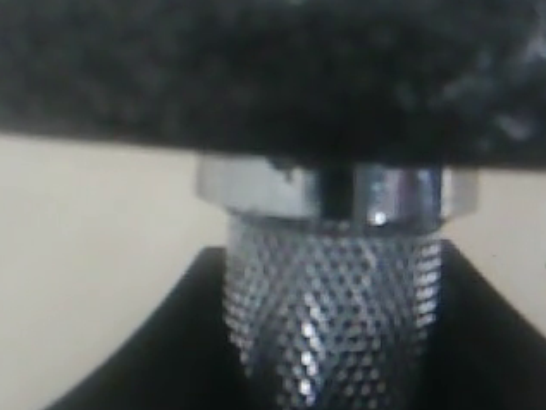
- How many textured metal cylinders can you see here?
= There is one textured metal cylinder.
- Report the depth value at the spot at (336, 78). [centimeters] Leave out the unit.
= 6.5
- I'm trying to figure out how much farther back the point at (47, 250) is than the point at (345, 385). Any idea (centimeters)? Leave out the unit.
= 12.5
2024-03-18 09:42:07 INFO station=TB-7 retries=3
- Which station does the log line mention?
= The log line mentions station TB-7.
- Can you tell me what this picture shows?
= It is a blurry close-up of a shiny metal cylinder with a diamond-like texture and a smooth silvery collar, beneath a wide dark bar-like shape against a pale background.
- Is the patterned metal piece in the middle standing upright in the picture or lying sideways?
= Upright in the picture
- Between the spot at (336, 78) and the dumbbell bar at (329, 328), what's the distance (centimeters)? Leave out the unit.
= 3.4
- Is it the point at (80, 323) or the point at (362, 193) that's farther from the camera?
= point at (80, 323)
